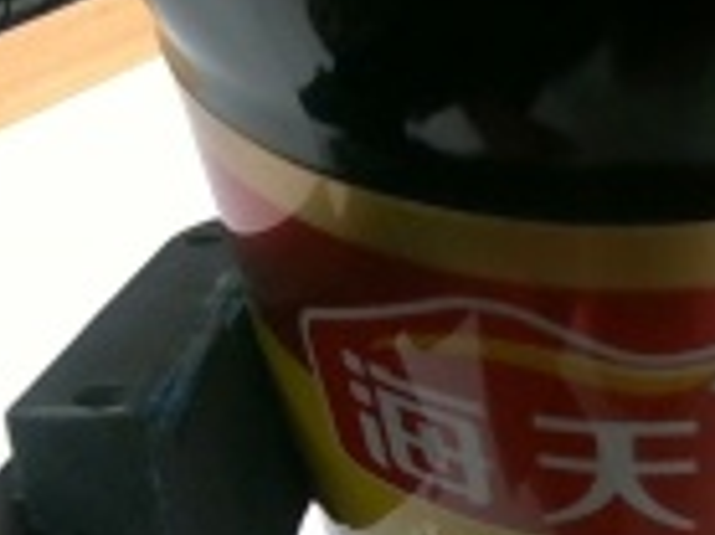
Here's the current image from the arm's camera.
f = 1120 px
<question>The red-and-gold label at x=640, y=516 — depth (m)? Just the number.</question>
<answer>0.077</answer>
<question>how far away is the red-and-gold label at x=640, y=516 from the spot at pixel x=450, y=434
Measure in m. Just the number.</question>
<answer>0.015</answer>
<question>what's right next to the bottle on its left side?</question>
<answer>a dark blocky gripper part</answer>
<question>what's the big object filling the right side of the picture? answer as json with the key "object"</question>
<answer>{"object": "dark bottle or jar with a red and gold label"}</answer>
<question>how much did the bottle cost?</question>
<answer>i can't tell the price from this photo.</answer>
